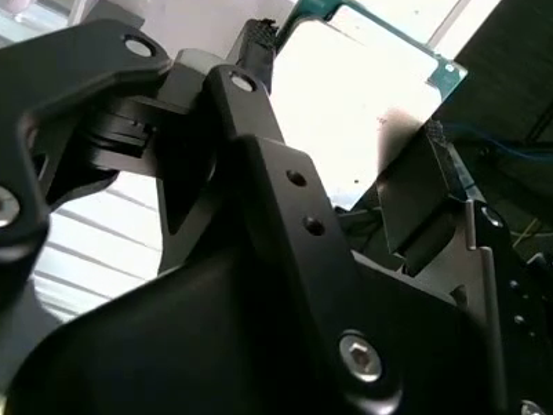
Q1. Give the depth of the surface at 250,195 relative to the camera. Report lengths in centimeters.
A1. It's 8.7 centimeters away.

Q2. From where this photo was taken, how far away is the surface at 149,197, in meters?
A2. I'd estimate 0.415 meters.

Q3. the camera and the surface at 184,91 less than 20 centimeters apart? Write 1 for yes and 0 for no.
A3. 1

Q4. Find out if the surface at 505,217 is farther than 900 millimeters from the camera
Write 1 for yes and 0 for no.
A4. 1

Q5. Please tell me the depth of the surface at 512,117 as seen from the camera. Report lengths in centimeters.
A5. The surface at 512,117 sits about 125.5 centimeters away.

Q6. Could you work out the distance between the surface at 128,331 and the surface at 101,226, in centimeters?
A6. Somewhere around 38.8 centimeters.

